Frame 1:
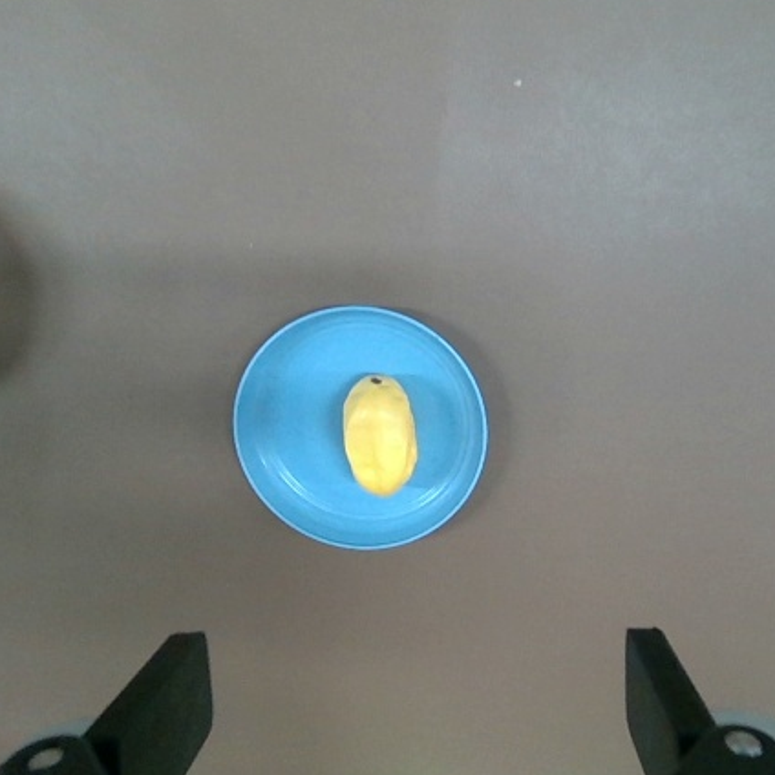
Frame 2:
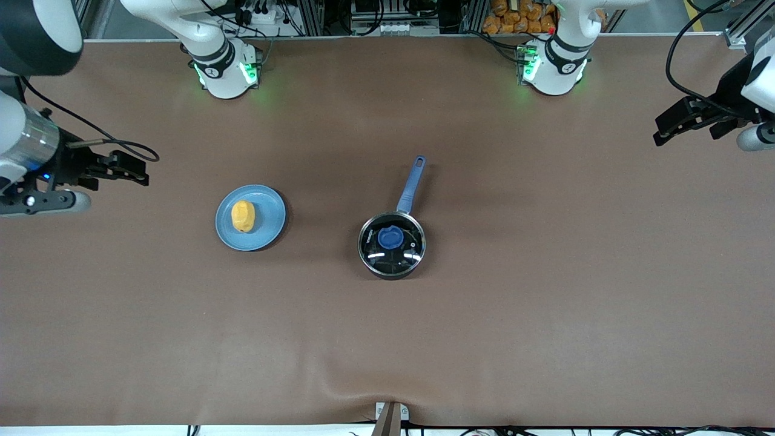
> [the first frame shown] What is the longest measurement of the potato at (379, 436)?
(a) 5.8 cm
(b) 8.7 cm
(b) 8.7 cm
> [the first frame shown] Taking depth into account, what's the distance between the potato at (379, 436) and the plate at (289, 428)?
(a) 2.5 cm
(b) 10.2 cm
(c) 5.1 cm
(b) 10.2 cm
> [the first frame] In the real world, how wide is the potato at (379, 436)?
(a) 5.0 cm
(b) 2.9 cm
(a) 5.0 cm
